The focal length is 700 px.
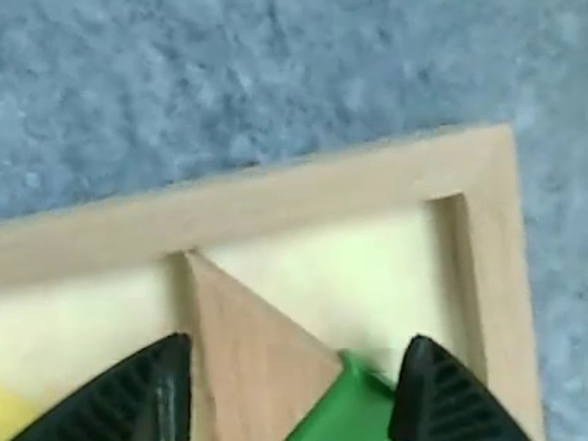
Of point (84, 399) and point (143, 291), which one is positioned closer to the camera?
point (84, 399)

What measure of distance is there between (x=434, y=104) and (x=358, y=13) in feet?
0.07

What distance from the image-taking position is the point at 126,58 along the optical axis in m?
0.11

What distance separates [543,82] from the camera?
12.7 cm

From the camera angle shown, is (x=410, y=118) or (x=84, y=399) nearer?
(x=84, y=399)

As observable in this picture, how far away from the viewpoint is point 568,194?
0.434ft

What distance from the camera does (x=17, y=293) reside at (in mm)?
117

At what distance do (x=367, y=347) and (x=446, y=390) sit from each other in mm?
25

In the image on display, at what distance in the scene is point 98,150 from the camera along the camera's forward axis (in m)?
0.12

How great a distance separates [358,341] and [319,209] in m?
0.03

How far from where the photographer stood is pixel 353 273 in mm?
126

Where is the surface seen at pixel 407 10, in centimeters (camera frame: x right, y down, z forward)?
(1.9, -3.6, 12.0)

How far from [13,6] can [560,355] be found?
11.8 centimetres

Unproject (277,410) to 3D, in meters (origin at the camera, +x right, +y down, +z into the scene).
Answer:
(-0.003, 0.034, 0.126)

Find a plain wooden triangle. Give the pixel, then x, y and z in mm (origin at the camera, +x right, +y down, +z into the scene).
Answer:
[248,362], at (-8, 25, 124)

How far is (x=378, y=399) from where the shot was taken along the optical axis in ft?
0.41

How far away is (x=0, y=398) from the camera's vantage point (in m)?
0.12

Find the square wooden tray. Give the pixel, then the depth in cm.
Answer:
[184, 217], 11.4 cm

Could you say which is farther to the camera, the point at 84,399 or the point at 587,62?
the point at 587,62
